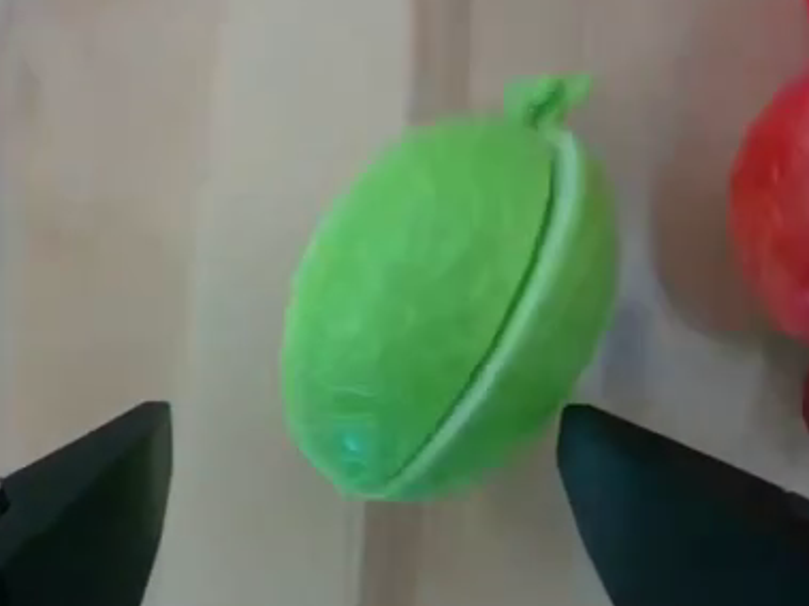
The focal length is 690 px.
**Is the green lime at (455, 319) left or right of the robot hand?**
right

